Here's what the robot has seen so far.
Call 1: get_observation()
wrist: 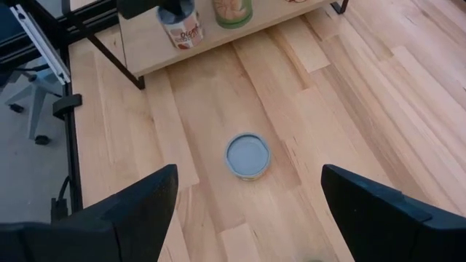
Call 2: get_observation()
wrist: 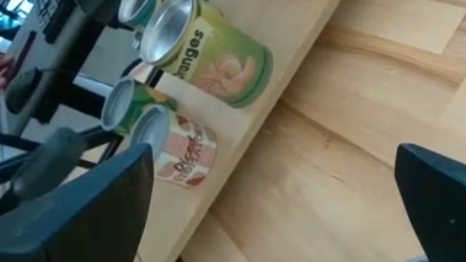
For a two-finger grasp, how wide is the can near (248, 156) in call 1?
6.1 centimeters.

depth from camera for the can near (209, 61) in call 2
32.8 centimeters.

